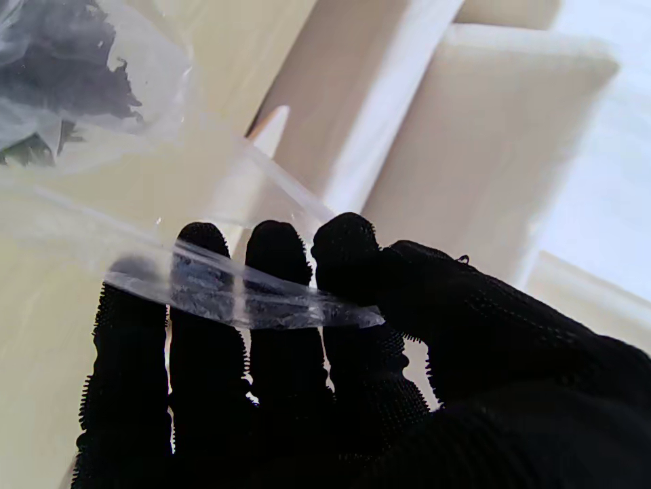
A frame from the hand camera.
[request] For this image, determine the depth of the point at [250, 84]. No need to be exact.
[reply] Relative to the camera, the point at [250, 84] sits at a depth of 419 mm.
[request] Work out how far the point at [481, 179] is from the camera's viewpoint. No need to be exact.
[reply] The depth of the point at [481, 179] is 489 mm.
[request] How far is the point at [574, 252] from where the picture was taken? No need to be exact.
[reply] From the viewpoint of this photo, the point at [574, 252] is 457 mm away.
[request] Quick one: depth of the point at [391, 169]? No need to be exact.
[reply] Looking through the camera, the point at [391, 169] is about 521 mm away.
